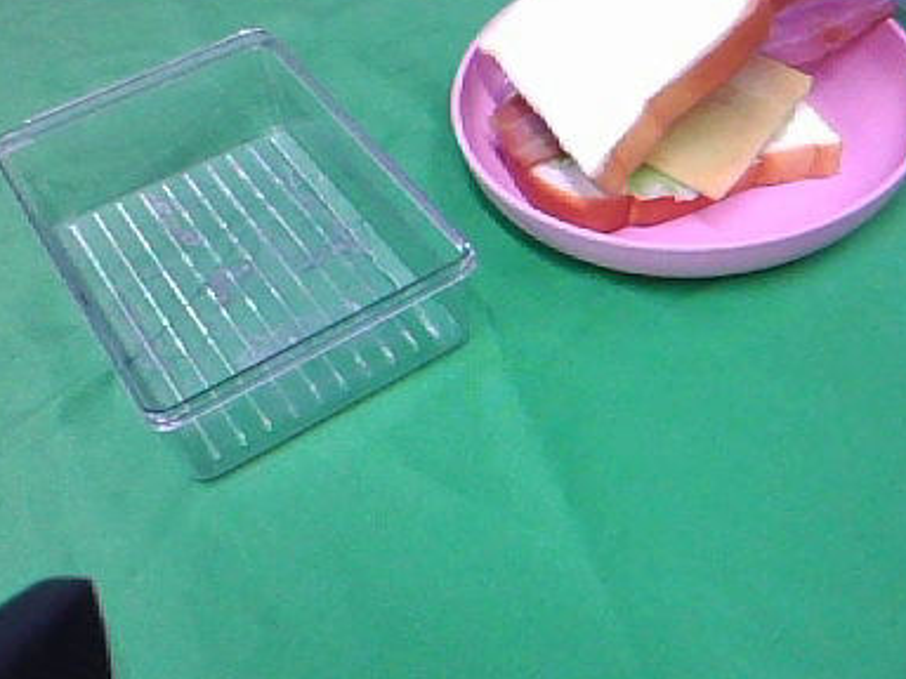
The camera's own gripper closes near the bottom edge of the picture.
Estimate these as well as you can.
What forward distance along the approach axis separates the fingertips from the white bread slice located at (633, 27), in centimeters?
38.7cm.
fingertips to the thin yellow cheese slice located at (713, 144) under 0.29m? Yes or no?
No
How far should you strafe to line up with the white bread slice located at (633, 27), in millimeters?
53mm right, more or less.
